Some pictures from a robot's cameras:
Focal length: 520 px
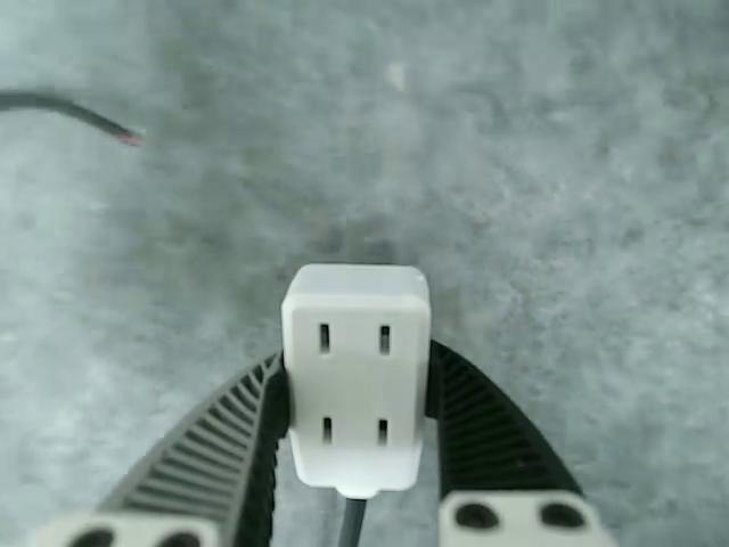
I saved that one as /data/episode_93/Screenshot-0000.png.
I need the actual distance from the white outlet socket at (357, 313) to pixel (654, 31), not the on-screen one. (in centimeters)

8.9 centimeters

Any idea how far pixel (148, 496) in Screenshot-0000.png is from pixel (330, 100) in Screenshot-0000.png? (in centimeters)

9.2 centimeters

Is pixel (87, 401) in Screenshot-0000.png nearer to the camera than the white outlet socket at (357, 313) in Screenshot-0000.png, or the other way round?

the white outlet socket at (357, 313) in Screenshot-0000.png

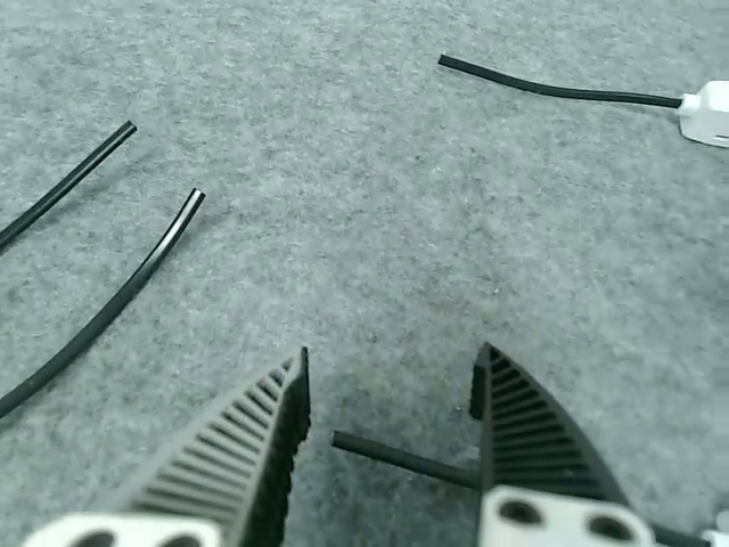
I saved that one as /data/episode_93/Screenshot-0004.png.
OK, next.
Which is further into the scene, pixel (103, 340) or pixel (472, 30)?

pixel (472, 30)

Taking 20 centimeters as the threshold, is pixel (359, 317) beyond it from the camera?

no

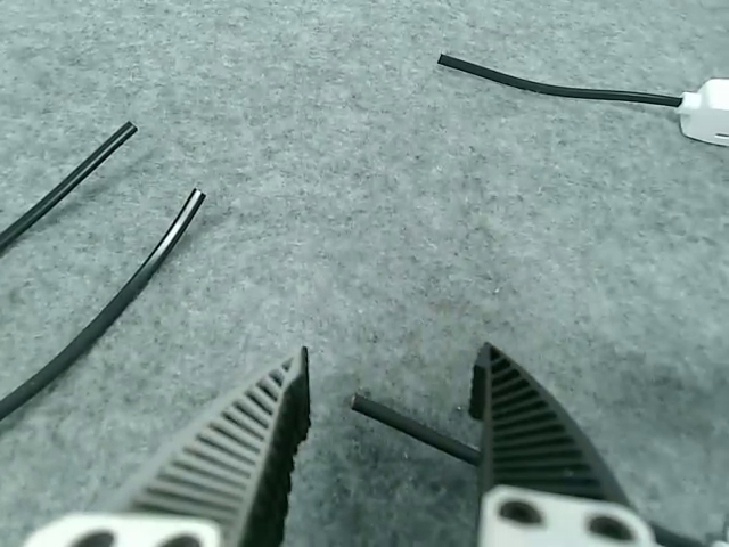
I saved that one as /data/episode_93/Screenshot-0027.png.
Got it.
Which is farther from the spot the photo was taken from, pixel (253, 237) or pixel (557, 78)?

pixel (557, 78)

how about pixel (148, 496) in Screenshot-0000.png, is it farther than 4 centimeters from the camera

yes

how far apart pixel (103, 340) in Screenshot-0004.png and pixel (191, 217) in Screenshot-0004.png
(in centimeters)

4.6 centimeters

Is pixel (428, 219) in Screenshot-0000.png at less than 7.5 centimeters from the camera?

no

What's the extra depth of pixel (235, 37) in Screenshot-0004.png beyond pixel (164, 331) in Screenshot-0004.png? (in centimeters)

5.9 centimeters

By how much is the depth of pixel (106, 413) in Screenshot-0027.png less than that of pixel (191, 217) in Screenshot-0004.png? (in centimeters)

2.3 centimeters

